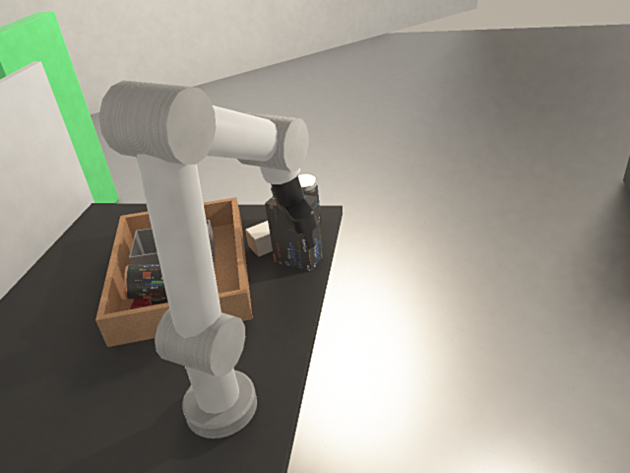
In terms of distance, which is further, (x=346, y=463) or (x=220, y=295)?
(x=346, y=463)

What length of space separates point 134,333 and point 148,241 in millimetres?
309

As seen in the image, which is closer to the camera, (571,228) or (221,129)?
(221,129)

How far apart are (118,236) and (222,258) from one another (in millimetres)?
258

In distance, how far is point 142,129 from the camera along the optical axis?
0.64 metres

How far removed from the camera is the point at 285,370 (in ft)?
3.34

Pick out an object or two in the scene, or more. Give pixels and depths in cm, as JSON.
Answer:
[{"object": "can", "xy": [144, 282], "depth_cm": 113.4}]

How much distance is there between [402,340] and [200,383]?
116.4cm

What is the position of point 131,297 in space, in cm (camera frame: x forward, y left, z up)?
(114.3, 38.8, -12.8)

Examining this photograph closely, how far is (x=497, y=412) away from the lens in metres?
1.63

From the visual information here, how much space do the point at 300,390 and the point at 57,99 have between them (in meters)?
2.06

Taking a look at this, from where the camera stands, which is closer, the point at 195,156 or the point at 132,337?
the point at 195,156

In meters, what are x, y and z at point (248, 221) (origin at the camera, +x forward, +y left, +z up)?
(1.464, 0.181, 0.042)

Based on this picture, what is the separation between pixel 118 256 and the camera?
126.4 cm

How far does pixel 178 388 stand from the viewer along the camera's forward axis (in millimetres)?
1005

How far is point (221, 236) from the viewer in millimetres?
1410

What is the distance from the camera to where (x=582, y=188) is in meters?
2.64

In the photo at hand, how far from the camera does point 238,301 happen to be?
1108 mm
